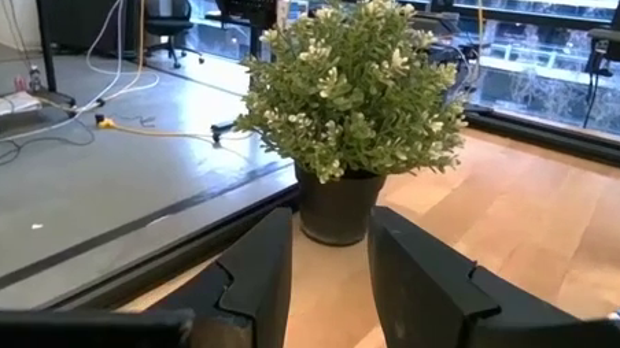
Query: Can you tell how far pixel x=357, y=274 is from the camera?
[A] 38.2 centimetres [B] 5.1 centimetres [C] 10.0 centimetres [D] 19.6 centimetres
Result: [A] 38.2 centimetres
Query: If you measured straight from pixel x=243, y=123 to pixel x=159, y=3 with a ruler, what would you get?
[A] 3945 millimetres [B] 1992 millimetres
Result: [A] 3945 millimetres
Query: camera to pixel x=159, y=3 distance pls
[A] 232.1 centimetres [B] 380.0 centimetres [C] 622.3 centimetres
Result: [B] 380.0 centimetres
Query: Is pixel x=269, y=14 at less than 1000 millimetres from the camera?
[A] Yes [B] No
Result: [B] No
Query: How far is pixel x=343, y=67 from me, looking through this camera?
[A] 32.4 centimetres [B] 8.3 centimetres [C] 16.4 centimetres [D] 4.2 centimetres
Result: [A] 32.4 centimetres
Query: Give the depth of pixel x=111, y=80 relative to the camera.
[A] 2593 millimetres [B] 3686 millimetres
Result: [B] 3686 millimetres
